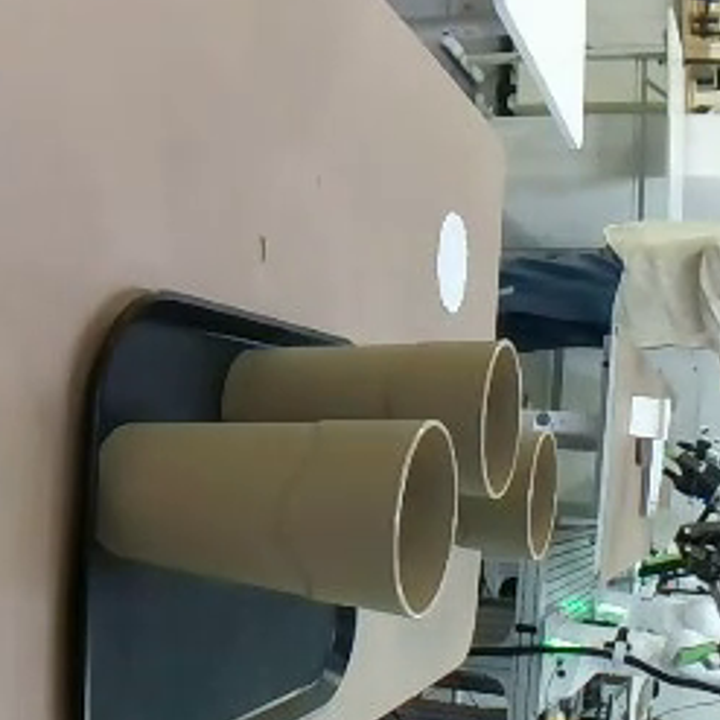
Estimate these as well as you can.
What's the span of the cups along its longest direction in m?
0.17 meters
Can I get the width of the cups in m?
0.07 meters
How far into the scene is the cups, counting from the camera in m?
0.44 meters
